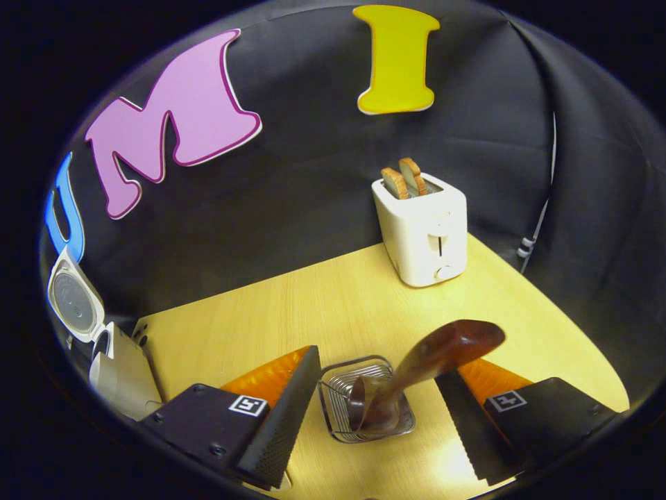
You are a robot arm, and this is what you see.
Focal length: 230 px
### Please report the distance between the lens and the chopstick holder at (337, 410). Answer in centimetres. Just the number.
16.6

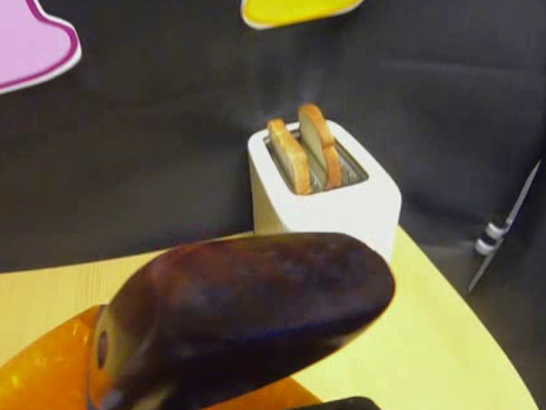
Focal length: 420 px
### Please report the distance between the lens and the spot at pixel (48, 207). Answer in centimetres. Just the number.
43.7

